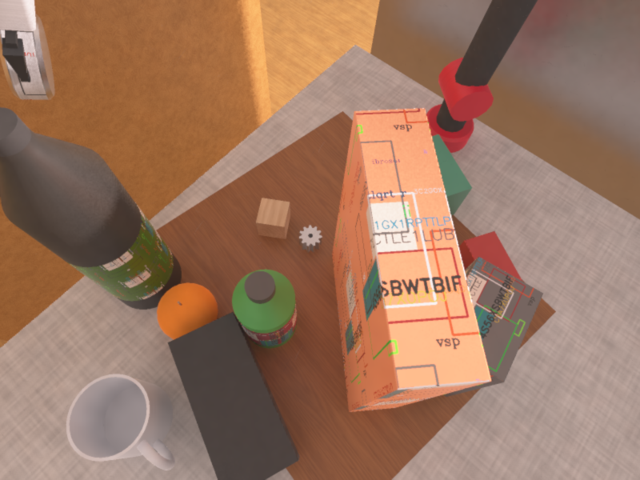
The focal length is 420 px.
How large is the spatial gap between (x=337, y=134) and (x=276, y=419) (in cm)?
44.1

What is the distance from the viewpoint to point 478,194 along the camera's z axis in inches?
25.23

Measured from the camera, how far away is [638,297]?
1.903 ft

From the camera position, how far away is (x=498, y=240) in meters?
0.549

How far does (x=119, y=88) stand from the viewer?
2.426ft

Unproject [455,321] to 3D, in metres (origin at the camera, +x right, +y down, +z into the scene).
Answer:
(0.084, 0.050, 0.259)

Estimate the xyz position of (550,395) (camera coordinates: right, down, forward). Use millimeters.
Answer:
(286, 194, 522)

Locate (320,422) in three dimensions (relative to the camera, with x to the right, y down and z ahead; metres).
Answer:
(0.000, 0.217, 0.500)

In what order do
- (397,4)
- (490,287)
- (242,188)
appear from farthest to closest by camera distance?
(397,4)
(242,188)
(490,287)

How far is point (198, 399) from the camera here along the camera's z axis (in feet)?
1.404

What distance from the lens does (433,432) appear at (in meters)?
0.499

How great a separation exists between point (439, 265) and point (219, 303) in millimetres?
358

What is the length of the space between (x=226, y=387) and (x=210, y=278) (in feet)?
0.583

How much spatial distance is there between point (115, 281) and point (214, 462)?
8.32 inches

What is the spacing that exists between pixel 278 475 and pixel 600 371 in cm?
42.2

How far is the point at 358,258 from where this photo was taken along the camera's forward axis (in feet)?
1.170

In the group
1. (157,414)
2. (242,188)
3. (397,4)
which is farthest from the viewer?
(397,4)

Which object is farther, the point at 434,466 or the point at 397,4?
the point at 397,4

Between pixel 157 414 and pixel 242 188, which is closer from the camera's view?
pixel 157 414

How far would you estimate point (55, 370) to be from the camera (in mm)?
515

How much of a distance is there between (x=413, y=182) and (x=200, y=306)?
1.004 feet

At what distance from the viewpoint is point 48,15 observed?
577 millimetres

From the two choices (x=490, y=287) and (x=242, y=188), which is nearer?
(x=490, y=287)
